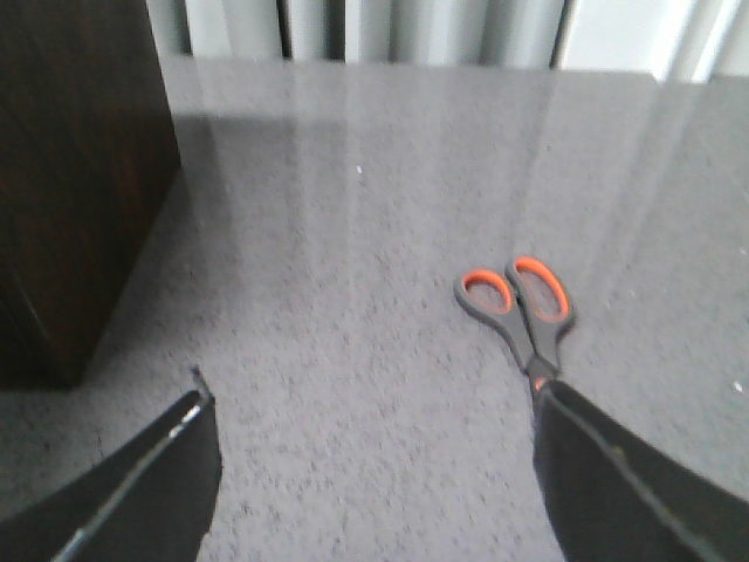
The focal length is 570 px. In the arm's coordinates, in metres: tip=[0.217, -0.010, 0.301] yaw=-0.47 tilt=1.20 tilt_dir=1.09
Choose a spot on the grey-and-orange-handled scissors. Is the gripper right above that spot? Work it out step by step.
Grey-and-orange-handled scissors: at (531, 330)
Spot straight below the gripper: below the image
Offset right in the image ≈ 0.105 m
Offset up in the image ≈ 0.184 m
Image right, in the arm's axes = (cos(yaw), sin(yaw)) = (cos(-0.47), sin(-0.47)) = (0.892, -0.453)
Image up, in the arm's axes = (-sin(yaw), cos(yaw)) = (0.453, 0.892)
Move = offset right * image right + offset up * image up = 0.105 * (0.892, -0.453) + 0.184 * (0.453, 0.892) = (0.177, 0.117) m
Target = tip + move = (0.217, -0.010) + (0.177, 0.117) = (0.394, 0.107) m
Distance to move = sqrt(0.177^2 + 0.117^2) = 0.212 m
Lined up (within 0.02 m)? 0.212 >= 0.02, so no
